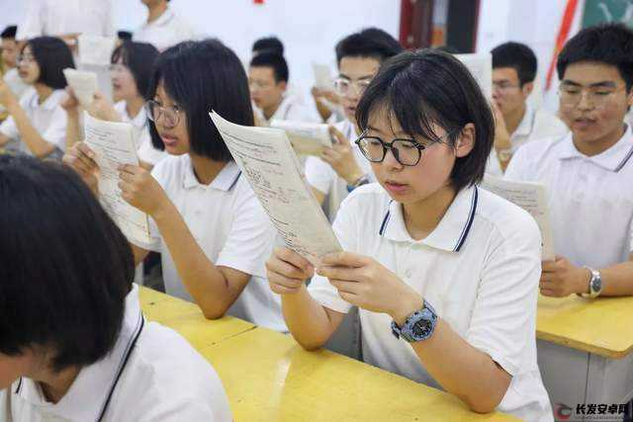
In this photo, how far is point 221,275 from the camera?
1583mm

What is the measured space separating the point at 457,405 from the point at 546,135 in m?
2.21

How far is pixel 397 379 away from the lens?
1.24 metres

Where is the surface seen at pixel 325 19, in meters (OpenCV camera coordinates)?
(0.10, -1.98, 6.55)

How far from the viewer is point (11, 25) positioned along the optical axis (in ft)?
20.2

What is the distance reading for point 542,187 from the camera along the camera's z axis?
60.0 inches

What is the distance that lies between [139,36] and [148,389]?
3.97 meters

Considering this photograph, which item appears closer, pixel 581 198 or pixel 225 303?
pixel 225 303

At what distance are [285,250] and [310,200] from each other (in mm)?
278

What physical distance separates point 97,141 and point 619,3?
4384mm

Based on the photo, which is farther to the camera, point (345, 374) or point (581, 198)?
point (581, 198)

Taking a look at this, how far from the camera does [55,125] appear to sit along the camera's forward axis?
352 cm

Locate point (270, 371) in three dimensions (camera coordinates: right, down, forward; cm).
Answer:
(-9, 33, 129)

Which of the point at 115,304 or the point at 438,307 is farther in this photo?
the point at 438,307

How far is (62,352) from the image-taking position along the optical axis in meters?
0.72

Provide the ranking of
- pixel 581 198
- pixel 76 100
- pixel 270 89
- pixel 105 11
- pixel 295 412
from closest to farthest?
pixel 295 412
pixel 581 198
pixel 76 100
pixel 270 89
pixel 105 11

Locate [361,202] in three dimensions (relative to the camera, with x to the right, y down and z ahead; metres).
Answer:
(0.10, -0.02, 1.43)

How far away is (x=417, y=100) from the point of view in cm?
114

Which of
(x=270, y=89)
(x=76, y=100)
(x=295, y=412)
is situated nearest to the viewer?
(x=295, y=412)

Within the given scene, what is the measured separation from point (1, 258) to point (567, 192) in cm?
185

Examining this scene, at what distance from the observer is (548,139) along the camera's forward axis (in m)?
2.21

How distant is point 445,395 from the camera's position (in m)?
1.18

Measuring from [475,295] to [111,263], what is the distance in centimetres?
77
